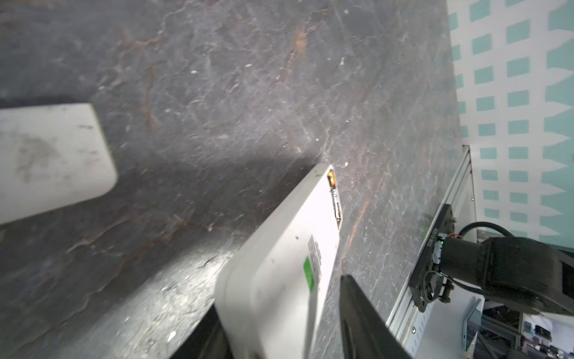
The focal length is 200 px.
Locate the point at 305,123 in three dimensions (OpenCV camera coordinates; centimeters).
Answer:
(1.2, -3.9, 17.0)

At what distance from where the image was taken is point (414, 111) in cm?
30.9

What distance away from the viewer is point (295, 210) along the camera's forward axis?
9.2 centimetres

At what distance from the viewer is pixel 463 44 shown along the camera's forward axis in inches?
17.14

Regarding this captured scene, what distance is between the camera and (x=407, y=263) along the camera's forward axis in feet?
1.012

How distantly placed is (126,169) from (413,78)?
0.360 meters

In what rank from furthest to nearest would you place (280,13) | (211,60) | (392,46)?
(392,46)
(280,13)
(211,60)

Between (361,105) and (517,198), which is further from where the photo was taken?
(517,198)

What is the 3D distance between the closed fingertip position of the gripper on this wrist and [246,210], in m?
0.060

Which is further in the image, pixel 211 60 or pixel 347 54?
pixel 347 54

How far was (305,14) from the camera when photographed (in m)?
0.167

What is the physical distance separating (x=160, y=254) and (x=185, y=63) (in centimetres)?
10.0

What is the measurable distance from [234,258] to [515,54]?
2.013 ft

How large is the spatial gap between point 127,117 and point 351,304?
0.423 ft

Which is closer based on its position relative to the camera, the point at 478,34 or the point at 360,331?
the point at 360,331

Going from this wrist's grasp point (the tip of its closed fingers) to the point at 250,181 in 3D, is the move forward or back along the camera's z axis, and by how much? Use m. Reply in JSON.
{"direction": "forward", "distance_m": 0.046}

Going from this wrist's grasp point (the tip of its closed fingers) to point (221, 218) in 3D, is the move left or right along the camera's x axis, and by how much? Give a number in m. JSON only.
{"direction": "left", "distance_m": 0.043}

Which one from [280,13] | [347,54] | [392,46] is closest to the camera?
[280,13]

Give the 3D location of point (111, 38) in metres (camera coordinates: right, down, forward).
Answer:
(-0.084, -0.059, 0.094)

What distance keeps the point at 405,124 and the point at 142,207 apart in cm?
31.7

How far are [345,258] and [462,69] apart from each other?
51.4 cm

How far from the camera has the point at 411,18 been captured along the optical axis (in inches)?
11.51

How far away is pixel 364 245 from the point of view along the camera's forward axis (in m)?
0.232

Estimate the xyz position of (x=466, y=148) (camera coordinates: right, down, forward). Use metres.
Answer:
(0.449, -0.059, 0.512)

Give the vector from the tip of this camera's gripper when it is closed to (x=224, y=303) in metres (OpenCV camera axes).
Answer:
(-0.018, -0.016, -0.036)

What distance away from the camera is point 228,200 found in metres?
0.131

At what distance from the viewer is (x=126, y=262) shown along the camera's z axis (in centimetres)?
10.0
